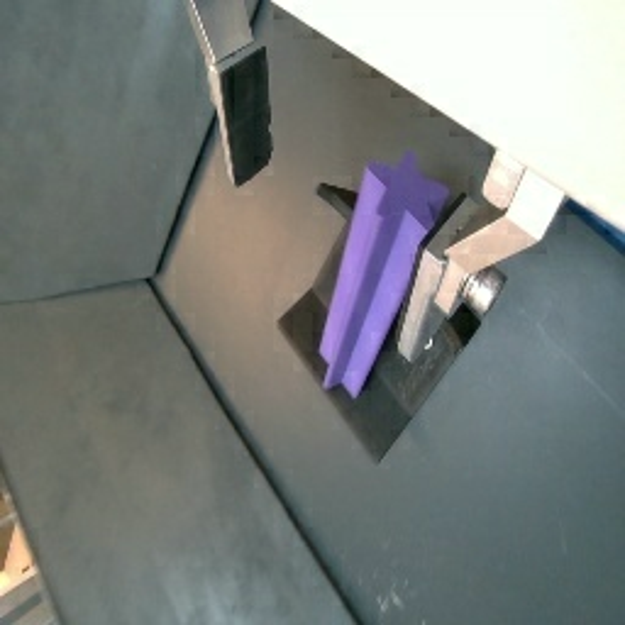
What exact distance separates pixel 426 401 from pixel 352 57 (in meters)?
0.22

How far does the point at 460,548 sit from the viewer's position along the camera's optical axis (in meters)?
0.30

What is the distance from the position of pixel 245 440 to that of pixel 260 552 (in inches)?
3.38

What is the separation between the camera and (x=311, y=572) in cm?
35.7

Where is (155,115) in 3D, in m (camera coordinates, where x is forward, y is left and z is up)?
(0.376, 0.149, 0.146)

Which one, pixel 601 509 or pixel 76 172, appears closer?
pixel 601 509

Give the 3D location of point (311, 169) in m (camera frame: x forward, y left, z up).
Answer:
(0.338, -0.005, 0.095)

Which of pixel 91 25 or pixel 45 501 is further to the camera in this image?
pixel 45 501

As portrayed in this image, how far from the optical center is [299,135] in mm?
341

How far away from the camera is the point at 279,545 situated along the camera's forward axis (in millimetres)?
365

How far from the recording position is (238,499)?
379 millimetres

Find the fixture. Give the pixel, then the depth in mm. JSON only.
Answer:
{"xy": [369, 404], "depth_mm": 306}

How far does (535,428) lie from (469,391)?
0.05 m

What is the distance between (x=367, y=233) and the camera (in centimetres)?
21.1

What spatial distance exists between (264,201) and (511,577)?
31.1cm

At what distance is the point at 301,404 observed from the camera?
0.37 metres

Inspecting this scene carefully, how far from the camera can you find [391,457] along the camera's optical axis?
32.3cm

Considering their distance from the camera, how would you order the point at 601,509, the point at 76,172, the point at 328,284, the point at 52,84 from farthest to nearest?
the point at 76,172
the point at 52,84
the point at 328,284
the point at 601,509
